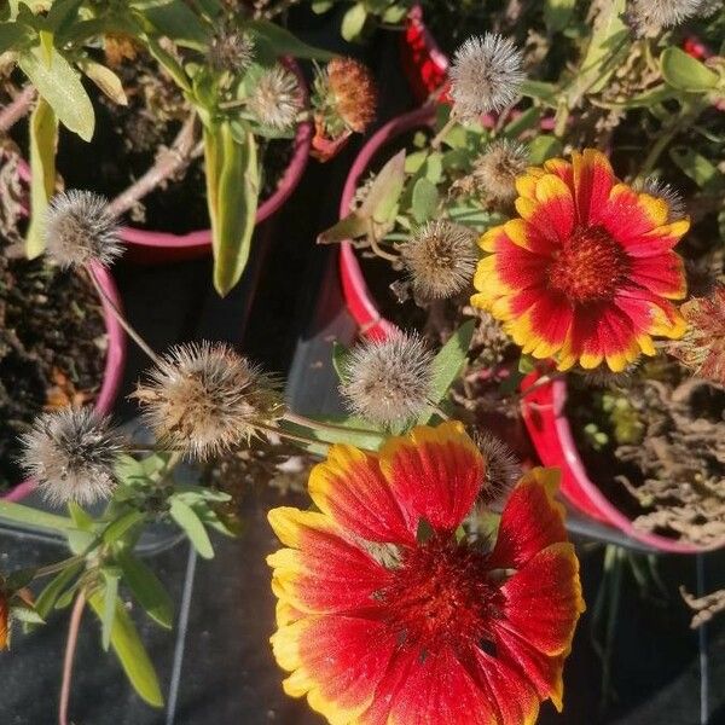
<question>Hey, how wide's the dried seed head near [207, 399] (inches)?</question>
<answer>1.4</answer>
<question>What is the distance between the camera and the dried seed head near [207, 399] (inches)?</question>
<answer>12.2</answer>
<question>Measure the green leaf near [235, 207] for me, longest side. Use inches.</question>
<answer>1.9</answer>
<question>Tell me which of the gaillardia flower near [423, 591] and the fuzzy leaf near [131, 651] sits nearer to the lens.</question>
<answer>gaillardia flower</answer>
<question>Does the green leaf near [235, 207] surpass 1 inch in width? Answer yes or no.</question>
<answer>no</answer>
